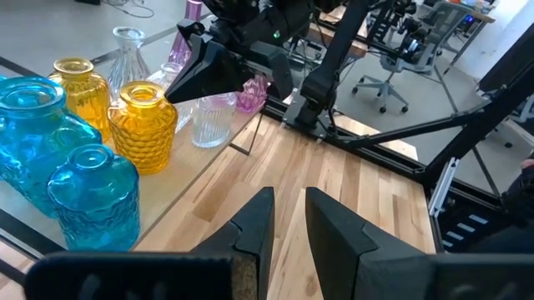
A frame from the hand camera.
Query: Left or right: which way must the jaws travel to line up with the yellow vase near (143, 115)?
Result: left
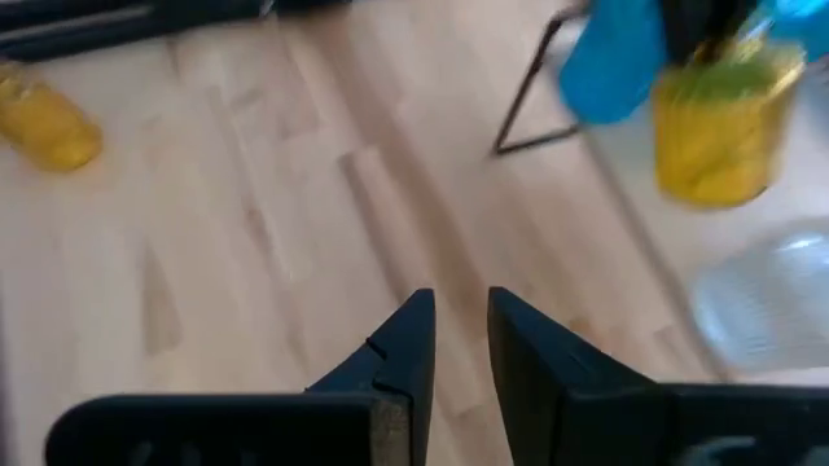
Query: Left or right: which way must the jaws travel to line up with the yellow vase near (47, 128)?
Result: left
